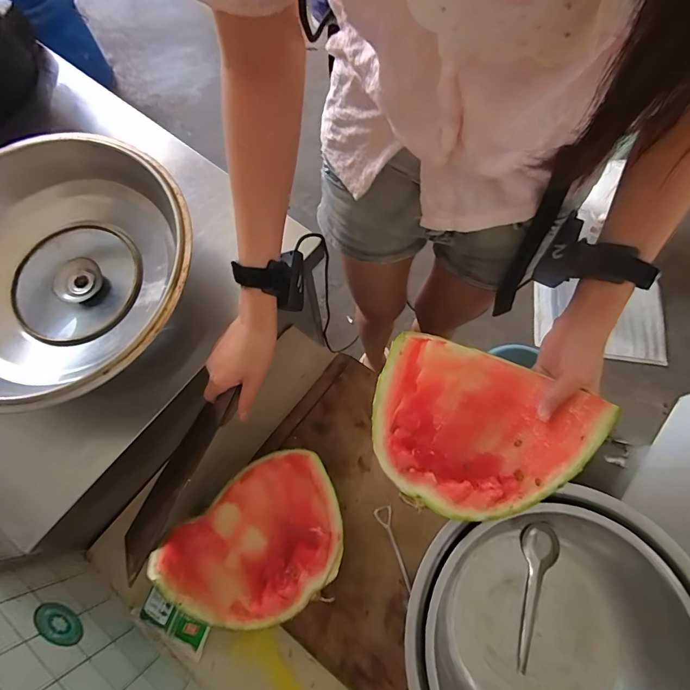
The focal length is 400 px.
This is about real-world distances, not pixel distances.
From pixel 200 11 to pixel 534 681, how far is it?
8.099ft

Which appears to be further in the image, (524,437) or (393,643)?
(393,643)

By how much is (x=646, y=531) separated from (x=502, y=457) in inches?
8.11

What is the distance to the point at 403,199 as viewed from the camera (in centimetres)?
48.1

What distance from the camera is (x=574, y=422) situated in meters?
0.383

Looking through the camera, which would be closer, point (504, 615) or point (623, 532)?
point (623, 532)

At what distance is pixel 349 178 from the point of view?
466 mm

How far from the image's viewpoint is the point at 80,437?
0.517 m

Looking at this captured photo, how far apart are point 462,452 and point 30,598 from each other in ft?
1.632

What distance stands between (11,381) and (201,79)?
1.763 meters

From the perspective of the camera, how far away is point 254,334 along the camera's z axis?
439mm

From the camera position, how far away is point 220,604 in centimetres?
43.7

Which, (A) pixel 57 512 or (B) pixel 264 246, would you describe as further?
(A) pixel 57 512

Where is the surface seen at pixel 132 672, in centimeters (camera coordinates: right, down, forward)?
(-24.1, 37.3, 45.6)

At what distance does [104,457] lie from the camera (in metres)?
0.514

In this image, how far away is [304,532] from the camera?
1.696ft

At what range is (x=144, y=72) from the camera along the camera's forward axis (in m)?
1.799

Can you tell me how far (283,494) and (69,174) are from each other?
51.8cm

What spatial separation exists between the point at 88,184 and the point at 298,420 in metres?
0.438

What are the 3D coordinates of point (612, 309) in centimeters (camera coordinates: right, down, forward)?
(26.3, -3.4, 39.5)

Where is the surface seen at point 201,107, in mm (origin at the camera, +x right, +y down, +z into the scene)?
(-604, -999, 1688)
